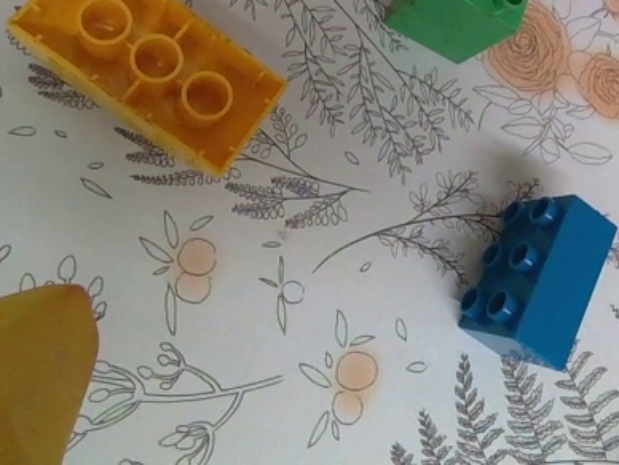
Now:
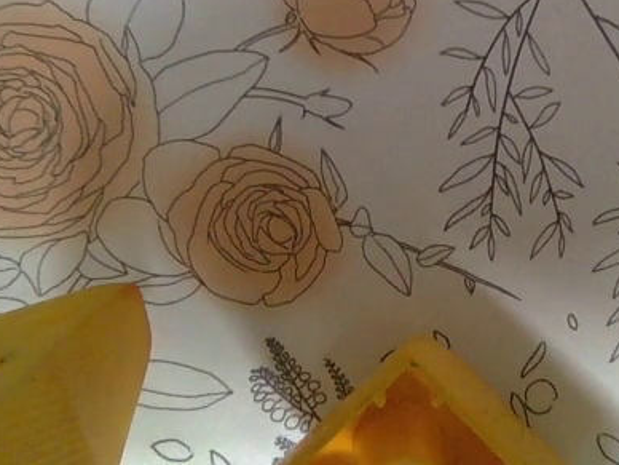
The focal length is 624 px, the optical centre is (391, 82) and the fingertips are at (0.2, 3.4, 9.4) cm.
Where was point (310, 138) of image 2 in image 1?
out of view
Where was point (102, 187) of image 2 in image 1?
out of view
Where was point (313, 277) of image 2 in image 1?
out of view
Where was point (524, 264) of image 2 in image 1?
out of view
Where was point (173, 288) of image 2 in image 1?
out of view
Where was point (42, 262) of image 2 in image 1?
out of view
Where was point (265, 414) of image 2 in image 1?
[20, 51]
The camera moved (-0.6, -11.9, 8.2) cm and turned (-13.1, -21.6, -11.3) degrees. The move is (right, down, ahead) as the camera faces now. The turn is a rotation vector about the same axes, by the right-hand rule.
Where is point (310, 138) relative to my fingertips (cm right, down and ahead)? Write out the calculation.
Same point in image 1: out of view, so can't triangulate
Estimated depth: about 10.4 cm
Right of the camera = (x - centre x) * depth / focal length = (310 - 391) * 10.4 / 624 = -1.3 cm
Down from the camera = (y - centre y) * depth / focal length = (138 - 82) * 10.4 / 624 = 0.9 cm
From the fingertips = (right, down, depth) - fingertips = (-1.3, 0.9, 10.4) - (0.2, 3.4, 9.4) = (-1.5, -2.5, 1.0) cm
Between the fingers? no
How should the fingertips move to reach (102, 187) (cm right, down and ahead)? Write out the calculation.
Same point in image 1: out of view, so can't triangulate
Estimated depth: about 10.2 cm
Right of the camera = (x - centre x) * depth / focal length = (102 - 391) * 10.2 / 624 = -4.7 cm
Down from the camera = (y - centre y) * depth / focal length = (187 - 82) * 10.2 / 624 = 1.7 cm
From the fingertips = (right, down, depth) - fingertips = (-4.7, 1.7, 10.2) - (0.2, 3.4, 9.4) = (-4.9, -1.7, 0.8) cm
Between the fingers? maybe
